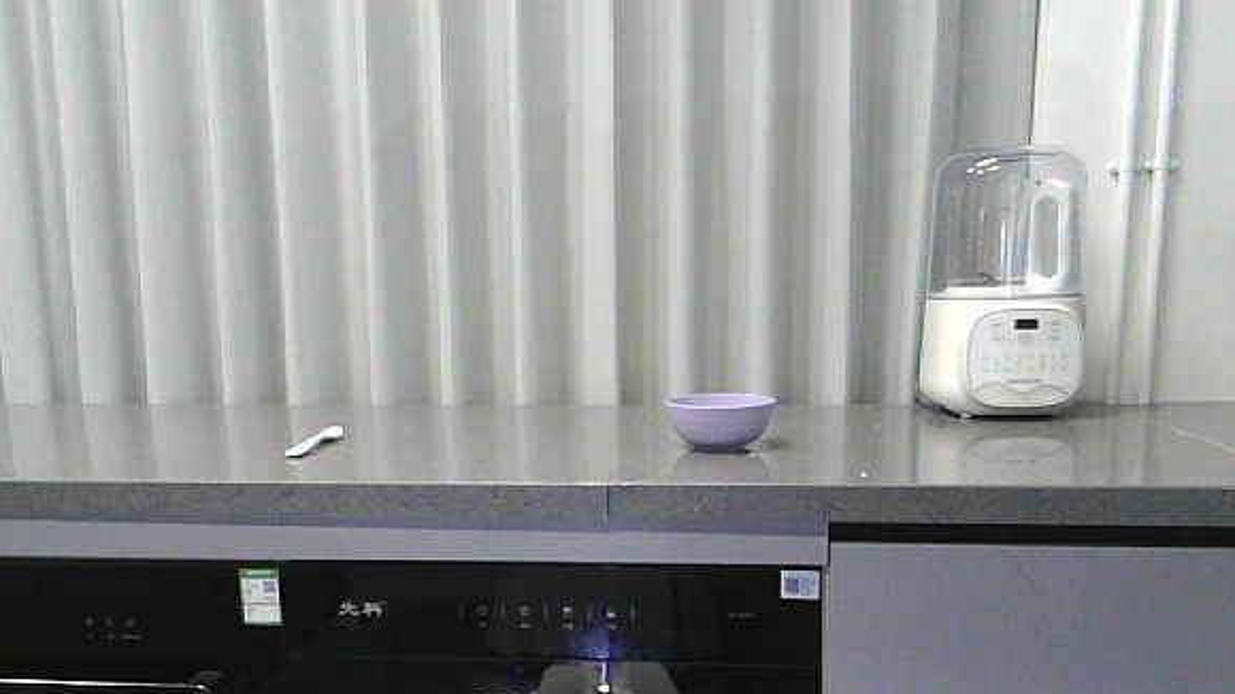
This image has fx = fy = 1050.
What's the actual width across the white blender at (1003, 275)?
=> About 21.7 cm, judging by the image.
